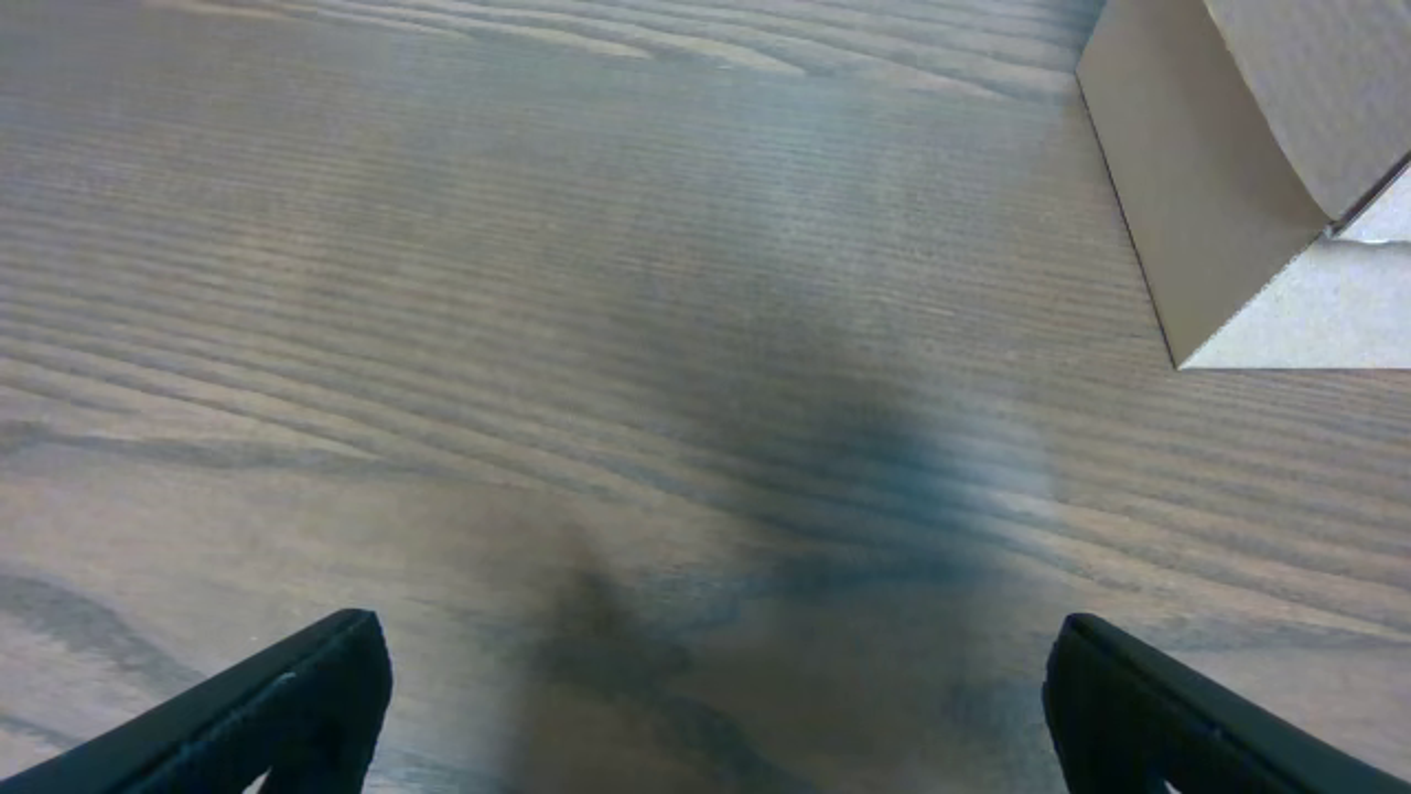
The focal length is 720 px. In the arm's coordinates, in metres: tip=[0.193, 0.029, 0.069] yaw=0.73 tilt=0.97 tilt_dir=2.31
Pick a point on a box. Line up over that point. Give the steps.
Box: pixel (1246, 91)
Spot straight below the gripper: (711, 715)
Offset right in the picture ≈ 0.133 m
Offset up in the picture ≈ 0.138 m
Picture right, in the arm's axes = (cos(yaw), sin(yaw)) = (cos(0.73), sin(0.73)) = (0.745, 0.667)
Picture up, in the arm's axes = (-sin(yaw), cos(yaw)) = (-0.667, 0.745)
Move = offset right × picture right + offset up × picture up = 0.133 × (0.745, 0.667) + 0.138 × (-0.667, 0.745) = (0.007, 0.192) m
Goal = tip + move = (0.193, 0.029) + (0.007, 0.192) = (0.200, 0.221) m
Length of the move = √(0.007² + 0.192²) = 0.192 m
Lined up to begin with (within 0.02 m)? 0.192 ≥ 0.02, so no
